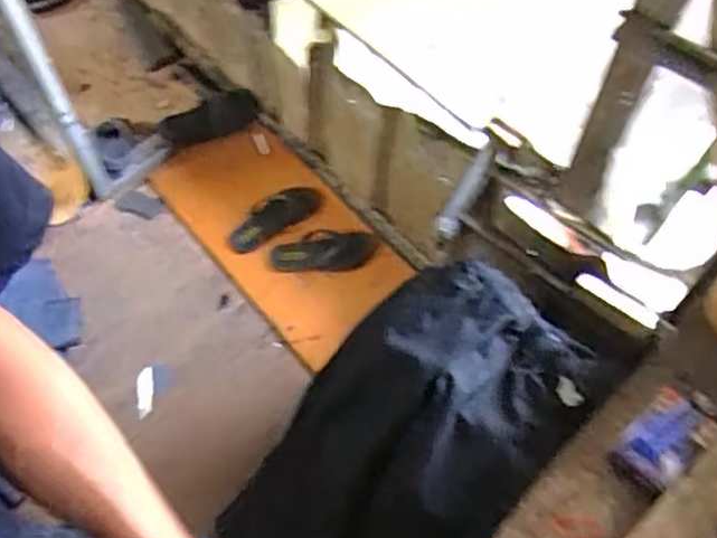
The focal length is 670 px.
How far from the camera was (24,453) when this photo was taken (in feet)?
1.300

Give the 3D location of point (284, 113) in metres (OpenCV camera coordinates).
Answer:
(-0.214, -0.448, 1.919)

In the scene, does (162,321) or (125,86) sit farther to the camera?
(125,86)

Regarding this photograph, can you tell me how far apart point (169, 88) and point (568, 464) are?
1.997 meters

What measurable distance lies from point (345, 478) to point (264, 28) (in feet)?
3.953

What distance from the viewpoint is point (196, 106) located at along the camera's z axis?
2.218 m

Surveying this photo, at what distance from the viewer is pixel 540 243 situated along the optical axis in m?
1.338

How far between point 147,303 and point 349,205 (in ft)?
1.983

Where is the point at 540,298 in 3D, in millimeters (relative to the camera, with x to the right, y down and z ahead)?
(350, 56, 1321)

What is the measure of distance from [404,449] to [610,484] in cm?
53.9

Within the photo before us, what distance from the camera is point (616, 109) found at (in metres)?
1.038

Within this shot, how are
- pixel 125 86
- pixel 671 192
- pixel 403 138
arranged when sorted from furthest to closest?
pixel 125 86 > pixel 403 138 > pixel 671 192

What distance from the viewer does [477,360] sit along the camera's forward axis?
109.6 centimetres

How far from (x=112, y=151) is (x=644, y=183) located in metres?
1.501

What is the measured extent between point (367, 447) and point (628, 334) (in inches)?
19.50

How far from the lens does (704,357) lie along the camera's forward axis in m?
0.688

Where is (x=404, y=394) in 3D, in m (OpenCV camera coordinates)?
(0.076, 0.211, 1.143)

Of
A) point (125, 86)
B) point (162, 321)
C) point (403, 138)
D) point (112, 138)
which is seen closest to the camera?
point (403, 138)

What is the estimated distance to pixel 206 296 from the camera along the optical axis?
1.750m

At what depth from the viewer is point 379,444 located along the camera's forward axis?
1.164 meters

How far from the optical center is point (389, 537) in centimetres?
111.9

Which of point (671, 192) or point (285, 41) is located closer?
point (671, 192)

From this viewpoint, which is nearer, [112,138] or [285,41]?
[285,41]
